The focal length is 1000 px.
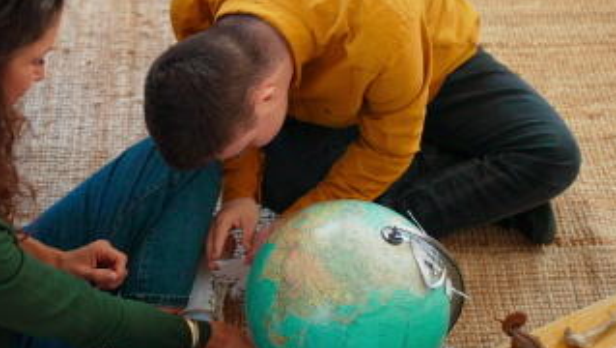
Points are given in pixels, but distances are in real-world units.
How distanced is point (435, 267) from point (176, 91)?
0.45 meters

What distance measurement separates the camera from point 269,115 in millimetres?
1537

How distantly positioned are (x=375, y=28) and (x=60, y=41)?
1.10 meters

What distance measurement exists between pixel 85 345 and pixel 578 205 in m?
1.14

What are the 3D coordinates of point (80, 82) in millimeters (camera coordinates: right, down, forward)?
(-538, -217, 2321)

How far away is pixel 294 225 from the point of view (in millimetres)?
1483

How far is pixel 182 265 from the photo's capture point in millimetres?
1659

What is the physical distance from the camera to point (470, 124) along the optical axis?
1.96 m

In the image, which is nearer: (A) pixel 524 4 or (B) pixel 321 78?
(B) pixel 321 78

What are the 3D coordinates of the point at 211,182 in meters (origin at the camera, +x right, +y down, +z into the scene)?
(-0.17, 0.01, 1.71)

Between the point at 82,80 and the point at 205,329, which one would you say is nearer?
the point at 205,329

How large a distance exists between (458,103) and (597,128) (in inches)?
17.7

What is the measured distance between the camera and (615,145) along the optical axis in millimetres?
2227

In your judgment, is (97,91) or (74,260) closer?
(74,260)

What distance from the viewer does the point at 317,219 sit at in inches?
57.7

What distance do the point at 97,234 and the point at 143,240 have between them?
0.09 metres

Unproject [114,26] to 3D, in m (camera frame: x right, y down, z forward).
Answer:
(-0.49, -0.37, 2.47)

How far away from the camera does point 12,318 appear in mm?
1251

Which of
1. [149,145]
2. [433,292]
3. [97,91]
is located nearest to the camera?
[433,292]

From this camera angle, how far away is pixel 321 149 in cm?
191

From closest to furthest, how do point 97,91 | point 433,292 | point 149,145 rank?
1. point 433,292
2. point 149,145
3. point 97,91

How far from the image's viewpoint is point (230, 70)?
1445 mm

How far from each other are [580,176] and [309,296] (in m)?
0.96
